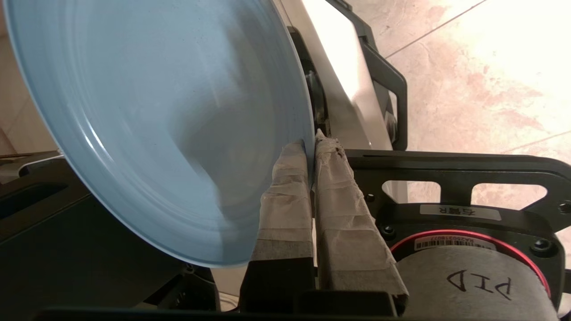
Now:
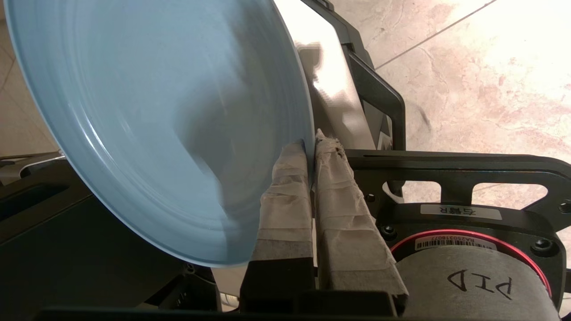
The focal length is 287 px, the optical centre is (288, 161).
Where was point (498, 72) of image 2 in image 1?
[483, 62]
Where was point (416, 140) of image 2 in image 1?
[415, 121]
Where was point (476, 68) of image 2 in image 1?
[465, 59]
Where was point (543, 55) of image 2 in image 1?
[518, 48]
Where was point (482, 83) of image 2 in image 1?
[470, 71]
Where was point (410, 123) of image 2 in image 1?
[410, 106]
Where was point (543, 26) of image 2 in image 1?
[518, 24]
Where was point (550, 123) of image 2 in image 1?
[525, 105]
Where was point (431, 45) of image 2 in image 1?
[428, 40]
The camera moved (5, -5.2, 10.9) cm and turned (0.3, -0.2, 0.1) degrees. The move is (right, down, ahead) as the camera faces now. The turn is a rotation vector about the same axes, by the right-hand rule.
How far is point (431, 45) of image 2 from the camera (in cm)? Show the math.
In image 1: (428, 40)
Lens distortion: small
Corrected for the turn = (428, 40) rotated by (-0.3, 0.2, -0.1) degrees = (429, 41)
Disparity in y = 41 - 45 = -4 px, too small to triangulate
Depth ≈ 53.2 cm
